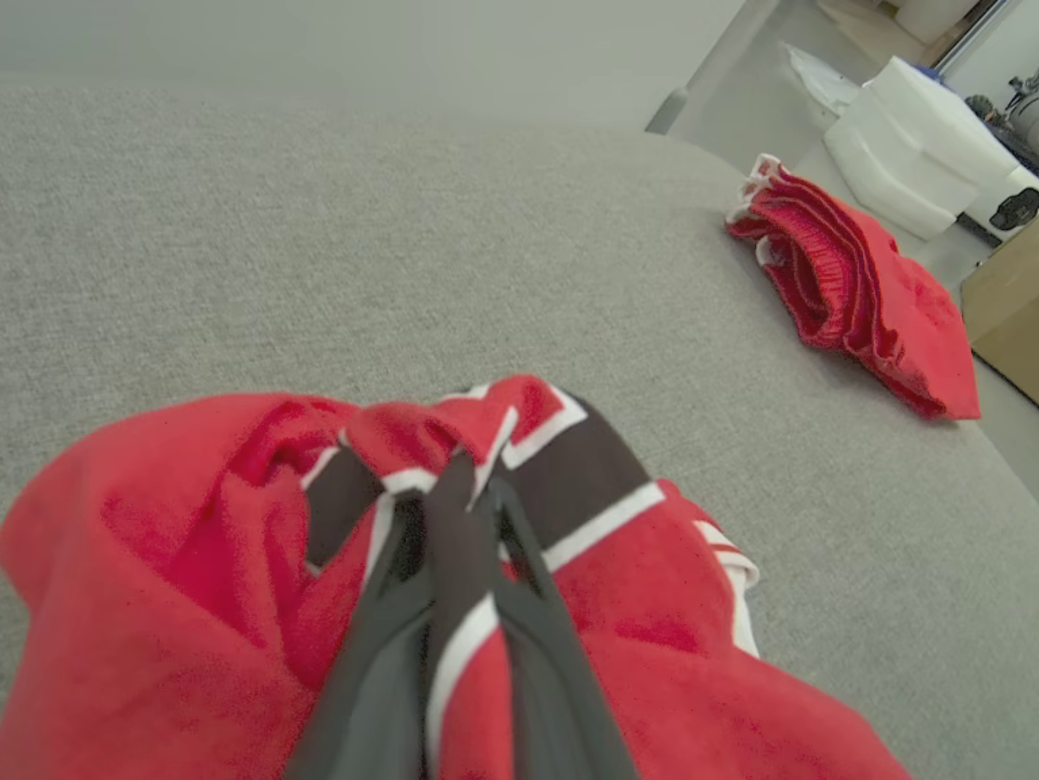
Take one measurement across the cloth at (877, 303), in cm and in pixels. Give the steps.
Real size ~ 18.5 cm
Endpoints: (731, 212), (972, 363)
Size in the image = sqrt((972 - 731)**2 + (363 - 212)**2) = 284 px
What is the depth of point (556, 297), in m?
0.29
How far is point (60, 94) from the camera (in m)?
0.24
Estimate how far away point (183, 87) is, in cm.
28.1
